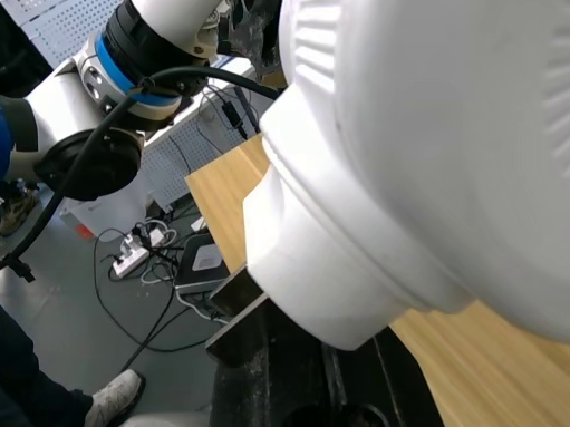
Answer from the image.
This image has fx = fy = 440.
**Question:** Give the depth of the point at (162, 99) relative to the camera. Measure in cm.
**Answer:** 27.3 centimeters or so.

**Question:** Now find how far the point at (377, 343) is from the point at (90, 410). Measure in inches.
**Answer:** Roughly 50.3 inches in a straight line.

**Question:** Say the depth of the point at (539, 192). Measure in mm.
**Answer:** Depth: 54 millimeters.

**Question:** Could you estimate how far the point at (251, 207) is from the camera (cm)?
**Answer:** I'd say 7.1 centimeters.

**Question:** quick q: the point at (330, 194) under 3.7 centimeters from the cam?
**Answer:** no

